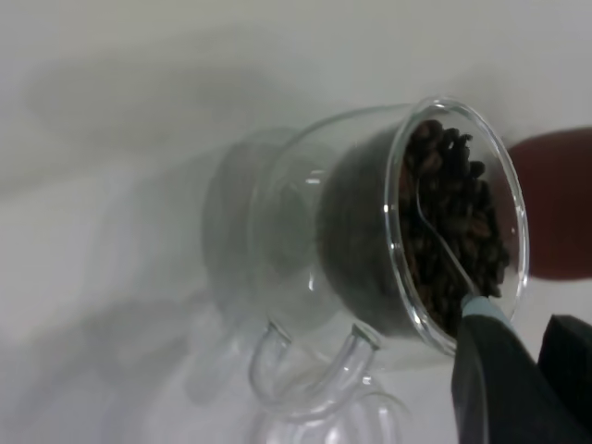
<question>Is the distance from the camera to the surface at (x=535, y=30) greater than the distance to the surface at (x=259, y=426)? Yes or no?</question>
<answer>yes</answer>
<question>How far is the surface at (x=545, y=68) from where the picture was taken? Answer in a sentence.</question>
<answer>The range from the camera to the surface at (x=545, y=68) is 44.6 centimetres.</answer>
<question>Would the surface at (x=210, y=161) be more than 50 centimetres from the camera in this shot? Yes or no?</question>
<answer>no</answer>
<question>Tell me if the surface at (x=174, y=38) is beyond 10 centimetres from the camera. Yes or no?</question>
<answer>yes</answer>
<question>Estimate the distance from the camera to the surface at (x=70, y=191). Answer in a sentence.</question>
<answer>From the look of it, the surface at (x=70, y=191) is 17.8 centimetres from the camera.</answer>
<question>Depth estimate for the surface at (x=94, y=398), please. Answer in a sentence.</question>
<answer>Measured from the camera, the surface at (x=94, y=398) is 17.7 centimetres away.</answer>
